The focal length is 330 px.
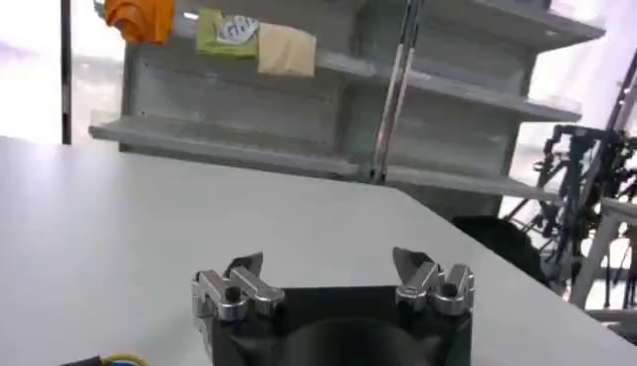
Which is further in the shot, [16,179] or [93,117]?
[93,117]

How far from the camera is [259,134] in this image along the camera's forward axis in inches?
57.33

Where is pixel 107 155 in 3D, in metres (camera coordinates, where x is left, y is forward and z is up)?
(0.357, 0.544, 0.056)

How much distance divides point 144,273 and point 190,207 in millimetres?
153

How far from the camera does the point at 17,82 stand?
1469 millimetres

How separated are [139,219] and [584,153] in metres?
2.02

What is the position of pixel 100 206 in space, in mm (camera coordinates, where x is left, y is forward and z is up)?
(241, 354, -18)

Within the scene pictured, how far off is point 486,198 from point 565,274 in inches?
21.35

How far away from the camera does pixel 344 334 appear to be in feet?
0.38

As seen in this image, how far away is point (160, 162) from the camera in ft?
1.86

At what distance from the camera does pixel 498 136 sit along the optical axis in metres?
1.76

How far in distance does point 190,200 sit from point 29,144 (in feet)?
1.08

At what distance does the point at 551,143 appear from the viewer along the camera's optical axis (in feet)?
5.90

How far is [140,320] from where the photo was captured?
20.7 cm

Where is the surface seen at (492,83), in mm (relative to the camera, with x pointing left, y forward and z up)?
(-871, 1679, 546)

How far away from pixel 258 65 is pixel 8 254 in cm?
94.4

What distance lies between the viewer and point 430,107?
1624 millimetres

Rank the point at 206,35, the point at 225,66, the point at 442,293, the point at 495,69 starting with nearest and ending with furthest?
1. the point at 442,293
2. the point at 206,35
3. the point at 225,66
4. the point at 495,69

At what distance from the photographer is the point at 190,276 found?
262 millimetres

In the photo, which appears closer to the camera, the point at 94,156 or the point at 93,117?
the point at 94,156

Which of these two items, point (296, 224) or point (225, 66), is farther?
point (225, 66)

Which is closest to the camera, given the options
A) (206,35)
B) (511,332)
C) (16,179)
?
(511,332)

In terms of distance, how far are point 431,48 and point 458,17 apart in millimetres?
165
